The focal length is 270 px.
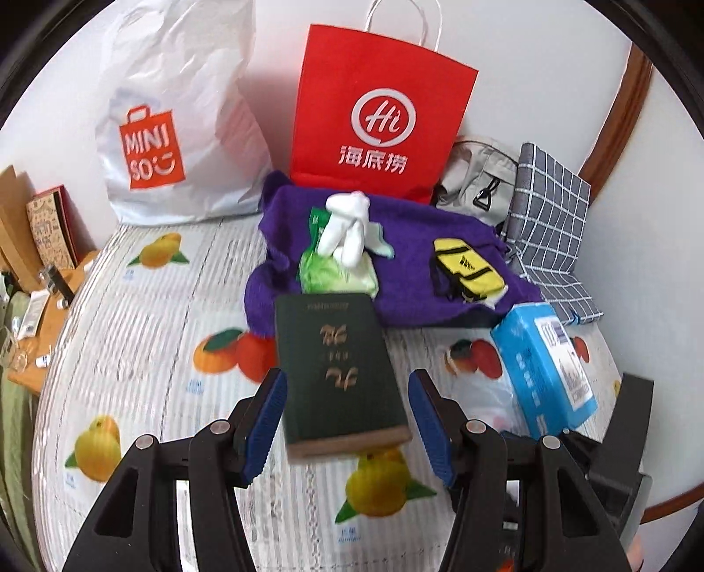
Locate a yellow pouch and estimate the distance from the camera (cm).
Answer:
(466,268), 32.7 cm

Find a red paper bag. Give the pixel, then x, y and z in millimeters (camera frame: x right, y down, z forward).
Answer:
(379, 114), at (40, -246, 283)

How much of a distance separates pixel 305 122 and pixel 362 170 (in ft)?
0.353

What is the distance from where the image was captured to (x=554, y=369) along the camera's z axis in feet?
0.704

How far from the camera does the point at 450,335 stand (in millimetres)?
289

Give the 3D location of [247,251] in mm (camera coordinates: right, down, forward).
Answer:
(-119, -64, 304)

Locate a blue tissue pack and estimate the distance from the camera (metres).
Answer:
(546, 365), 0.218 metres

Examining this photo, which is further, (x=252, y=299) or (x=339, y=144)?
(x=339, y=144)

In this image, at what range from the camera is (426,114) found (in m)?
0.285

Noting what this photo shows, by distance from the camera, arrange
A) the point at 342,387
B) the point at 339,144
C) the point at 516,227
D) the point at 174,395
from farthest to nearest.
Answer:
the point at 516,227 > the point at 339,144 > the point at 174,395 > the point at 342,387

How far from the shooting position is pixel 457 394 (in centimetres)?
24.5

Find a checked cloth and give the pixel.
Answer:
[550,219]

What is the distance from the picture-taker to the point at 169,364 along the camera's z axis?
20.1cm

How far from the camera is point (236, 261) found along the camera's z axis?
0.292 metres

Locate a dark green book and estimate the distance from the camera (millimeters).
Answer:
(339, 365), 173 millimeters

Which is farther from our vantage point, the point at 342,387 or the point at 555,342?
the point at 555,342

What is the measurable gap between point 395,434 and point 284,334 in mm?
98

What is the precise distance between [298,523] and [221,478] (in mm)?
151

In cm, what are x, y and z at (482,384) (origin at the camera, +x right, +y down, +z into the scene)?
(14.6, 8.5, 25.8)

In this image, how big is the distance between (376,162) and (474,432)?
362mm

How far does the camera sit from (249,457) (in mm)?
66

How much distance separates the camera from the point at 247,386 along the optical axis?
21.0cm

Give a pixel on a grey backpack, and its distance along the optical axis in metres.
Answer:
(479,181), 0.384 metres
